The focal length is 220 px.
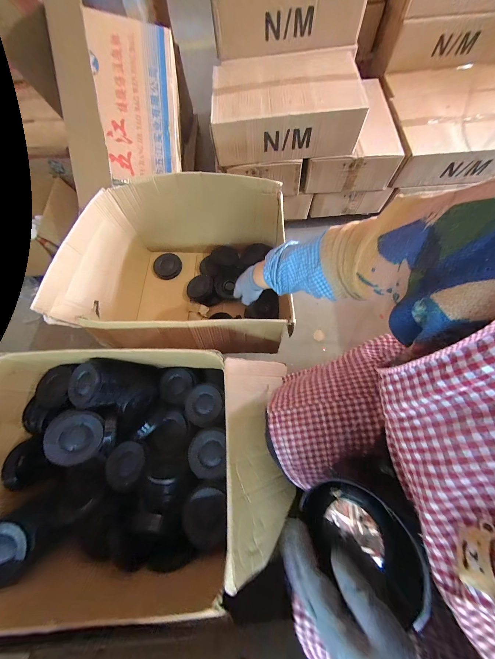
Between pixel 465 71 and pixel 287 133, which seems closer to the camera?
pixel 287 133

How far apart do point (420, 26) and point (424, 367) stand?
2097mm

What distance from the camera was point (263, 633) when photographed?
42.9 cm

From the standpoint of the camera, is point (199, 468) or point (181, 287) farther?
point (181, 287)

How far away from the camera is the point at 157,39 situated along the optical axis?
722mm

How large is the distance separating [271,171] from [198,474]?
131.7cm

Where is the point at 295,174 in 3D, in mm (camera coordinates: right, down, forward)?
(243, -791, 1109)

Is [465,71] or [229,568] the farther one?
[465,71]

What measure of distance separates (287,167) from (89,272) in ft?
3.329

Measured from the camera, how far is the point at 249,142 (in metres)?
0.987

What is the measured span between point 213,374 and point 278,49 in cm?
154.0

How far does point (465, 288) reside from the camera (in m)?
0.165

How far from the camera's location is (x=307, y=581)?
228 mm

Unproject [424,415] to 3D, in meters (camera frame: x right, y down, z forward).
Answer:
(0.168, 0.081, 0.206)

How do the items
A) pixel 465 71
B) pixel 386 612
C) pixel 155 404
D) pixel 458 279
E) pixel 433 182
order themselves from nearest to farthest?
pixel 458 279 < pixel 386 612 < pixel 155 404 < pixel 433 182 < pixel 465 71

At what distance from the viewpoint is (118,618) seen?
0.379 meters

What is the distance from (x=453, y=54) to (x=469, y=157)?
801 millimetres

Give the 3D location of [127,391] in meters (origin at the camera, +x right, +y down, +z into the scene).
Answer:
(-0.346, 0.179, 0.625)

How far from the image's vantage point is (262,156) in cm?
104.0

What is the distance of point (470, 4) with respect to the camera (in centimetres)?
117.2

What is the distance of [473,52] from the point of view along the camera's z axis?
1300mm

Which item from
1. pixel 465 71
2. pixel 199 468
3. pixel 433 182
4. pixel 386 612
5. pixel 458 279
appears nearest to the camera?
pixel 458 279

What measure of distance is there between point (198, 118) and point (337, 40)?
3.349ft
